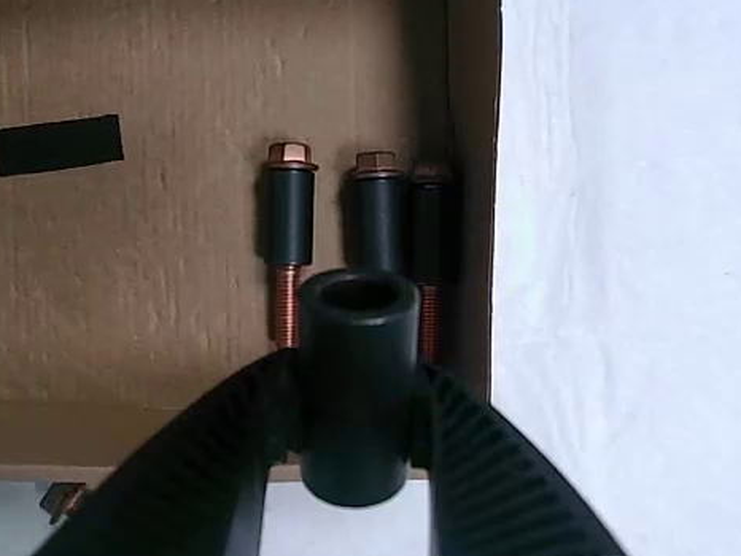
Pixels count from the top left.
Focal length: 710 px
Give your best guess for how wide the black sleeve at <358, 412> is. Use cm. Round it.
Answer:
2 cm
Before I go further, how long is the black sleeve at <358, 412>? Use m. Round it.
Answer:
0.04 m
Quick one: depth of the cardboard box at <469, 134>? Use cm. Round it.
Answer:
23 cm
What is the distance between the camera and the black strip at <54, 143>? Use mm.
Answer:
264 mm
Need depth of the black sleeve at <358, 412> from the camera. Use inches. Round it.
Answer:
5 in
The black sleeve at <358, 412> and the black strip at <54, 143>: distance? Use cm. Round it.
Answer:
20 cm
